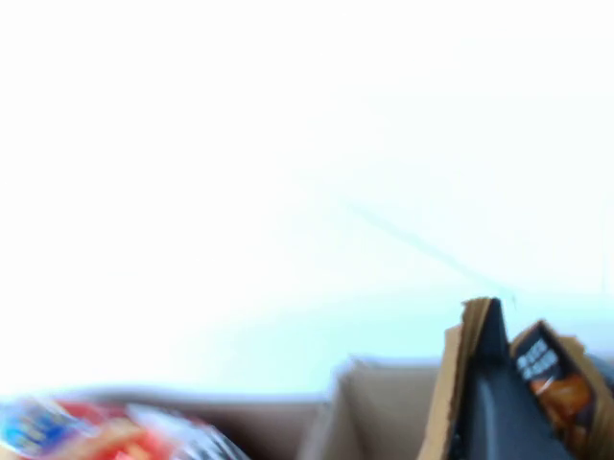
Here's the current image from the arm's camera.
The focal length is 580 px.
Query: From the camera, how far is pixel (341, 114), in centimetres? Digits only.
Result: 23.9
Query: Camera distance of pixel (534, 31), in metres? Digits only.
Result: 0.203
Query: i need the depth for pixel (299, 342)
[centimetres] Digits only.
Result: 32.2
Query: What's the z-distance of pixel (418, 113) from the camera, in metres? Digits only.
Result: 0.231
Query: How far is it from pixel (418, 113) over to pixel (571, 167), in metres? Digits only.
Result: 0.062
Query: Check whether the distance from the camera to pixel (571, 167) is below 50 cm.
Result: yes
